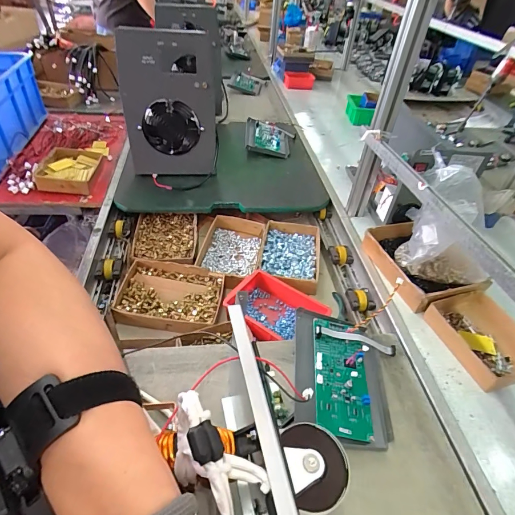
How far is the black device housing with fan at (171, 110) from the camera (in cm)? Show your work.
Edge pixels: (160, 28), (169, 175)
True span ≈ 38.4 cm
Span in pixels = √((169 - 160)² + (175 - 28)²) = 147 px
Focal length ≈ 340 px
Depth = focal length · true span / span in pixels = 340 · 38.4 / 147 = 88.8 cm
